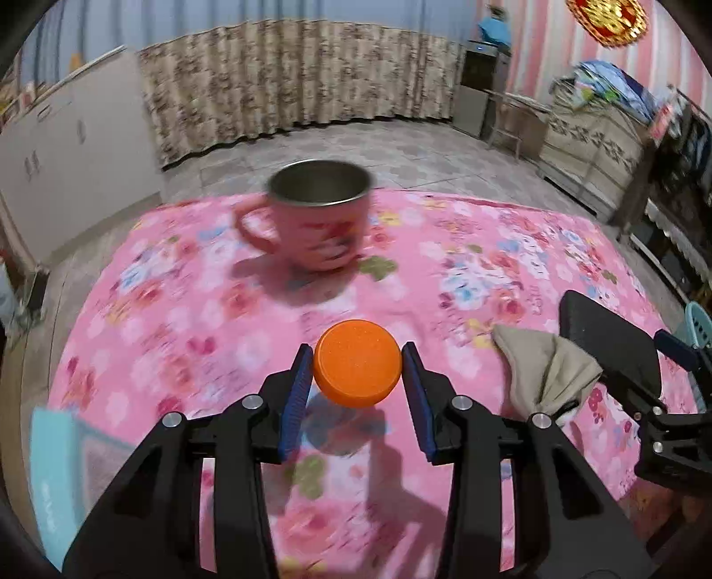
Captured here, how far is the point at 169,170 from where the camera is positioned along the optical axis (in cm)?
149.2

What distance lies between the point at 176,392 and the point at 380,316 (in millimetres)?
151

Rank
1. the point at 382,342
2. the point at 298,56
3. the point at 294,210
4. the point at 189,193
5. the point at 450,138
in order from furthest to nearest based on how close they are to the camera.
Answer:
the point at 450,138, the point at 298,56, the point at 189,193, the point at 294,210, the point at 382,342

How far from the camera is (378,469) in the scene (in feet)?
0.400

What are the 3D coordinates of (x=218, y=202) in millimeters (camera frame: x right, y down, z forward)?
(-162, -96, 288)

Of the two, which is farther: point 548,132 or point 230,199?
point 548,132

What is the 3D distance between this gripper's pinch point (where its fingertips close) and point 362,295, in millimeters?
78

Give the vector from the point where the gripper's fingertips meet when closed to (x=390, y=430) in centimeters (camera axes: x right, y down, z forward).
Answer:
(2.0, 4.7, 0.7)

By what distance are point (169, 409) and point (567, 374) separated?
9.78 inches

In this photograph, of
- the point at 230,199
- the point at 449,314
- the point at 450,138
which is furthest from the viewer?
the point at 450,138

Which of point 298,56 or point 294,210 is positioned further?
point 298,56

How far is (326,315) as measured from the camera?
0.191 m

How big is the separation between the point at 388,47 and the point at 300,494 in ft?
8.734

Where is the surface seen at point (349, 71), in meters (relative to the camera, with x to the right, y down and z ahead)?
(-0.051, -1.716, 1.751)

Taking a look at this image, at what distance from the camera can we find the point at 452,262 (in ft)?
0.754

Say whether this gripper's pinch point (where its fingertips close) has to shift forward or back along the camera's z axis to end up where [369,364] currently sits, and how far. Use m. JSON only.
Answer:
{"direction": "back", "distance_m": 0.020}

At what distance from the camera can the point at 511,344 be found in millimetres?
161

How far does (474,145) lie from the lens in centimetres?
202.3

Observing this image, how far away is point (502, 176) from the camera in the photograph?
1597mm

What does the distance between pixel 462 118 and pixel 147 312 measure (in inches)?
116.51

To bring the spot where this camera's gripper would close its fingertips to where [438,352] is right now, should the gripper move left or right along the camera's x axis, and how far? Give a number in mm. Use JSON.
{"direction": "right", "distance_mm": 55}

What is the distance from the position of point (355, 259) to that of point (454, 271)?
8.4 centimetres

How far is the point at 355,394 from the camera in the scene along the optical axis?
10.3 centimetres

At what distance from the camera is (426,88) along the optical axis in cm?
211.2

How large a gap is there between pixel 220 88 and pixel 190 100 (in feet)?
0.737

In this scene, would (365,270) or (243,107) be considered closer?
(365,270)

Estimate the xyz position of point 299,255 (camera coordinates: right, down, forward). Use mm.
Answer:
(-40, -20, 192)
